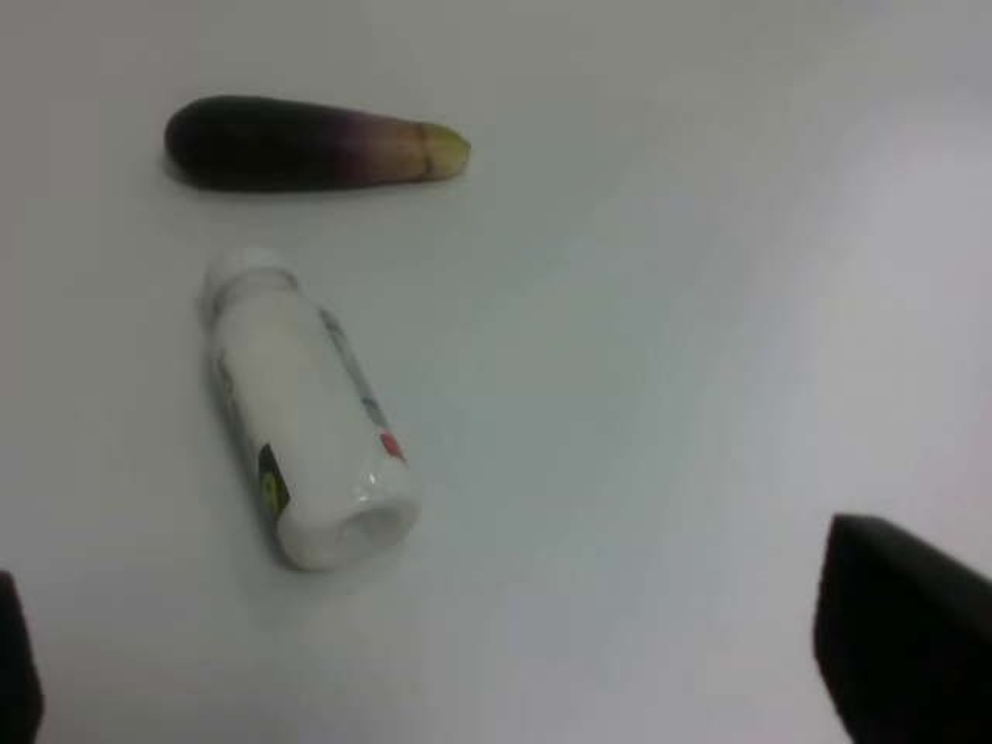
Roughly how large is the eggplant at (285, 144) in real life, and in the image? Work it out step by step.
True span ≈ 15.5 cm
Opposite edges: (165, 144), (468, 144)
Span in pixels = 468 - 165 = 303 px
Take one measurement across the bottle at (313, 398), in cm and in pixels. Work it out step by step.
True span ≈ 5.7 cm
Opposite edges: (236, 430), (365, 378)
Span in pixels = sqrt((365 - 236)^2 + (430 - 378)^2) = 139 px
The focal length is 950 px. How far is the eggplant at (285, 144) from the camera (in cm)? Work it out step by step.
Distance from the camera = focal length * true span / span in pixels = 950 * 15.5 / 303 = 48.6 cm
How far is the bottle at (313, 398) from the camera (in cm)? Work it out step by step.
Distance from the camera = focal length * true span / span in pixels = 950 * 5.7 / 139 = 39.0 cm
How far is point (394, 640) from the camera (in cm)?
37.4
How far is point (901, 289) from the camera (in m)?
0.480
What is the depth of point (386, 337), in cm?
45.6
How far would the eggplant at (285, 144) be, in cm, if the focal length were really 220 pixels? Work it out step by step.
Distance from the camera = focal length * true span / span in pixels = 220 * 15.5 / 303 = 11.3 cm
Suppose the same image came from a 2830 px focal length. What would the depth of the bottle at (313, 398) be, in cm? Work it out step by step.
Distance from the camera = focal length * true span / span in pixels = 2830 * 5.7 / 139 = 116.1 cm
